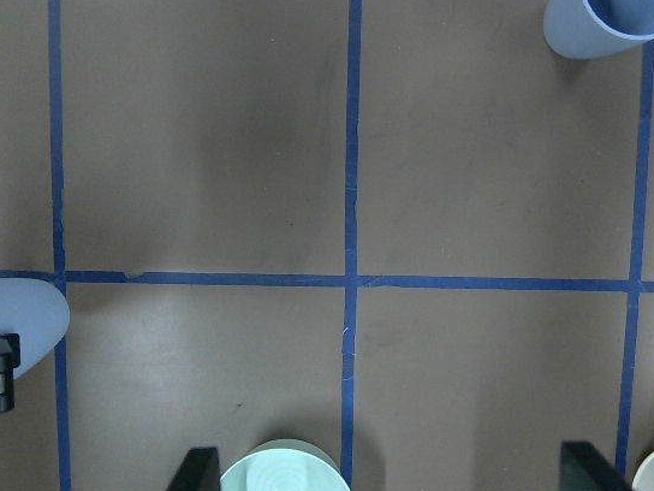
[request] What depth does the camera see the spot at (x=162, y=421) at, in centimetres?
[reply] 48.4 cm
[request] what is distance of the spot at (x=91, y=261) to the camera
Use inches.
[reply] 18.7 in
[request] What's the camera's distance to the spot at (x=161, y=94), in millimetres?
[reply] 459 mm
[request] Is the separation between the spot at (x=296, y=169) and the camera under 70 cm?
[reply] yes
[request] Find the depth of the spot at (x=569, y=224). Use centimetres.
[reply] 45.5 cm
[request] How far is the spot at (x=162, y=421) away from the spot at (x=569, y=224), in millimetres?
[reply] 381 mm
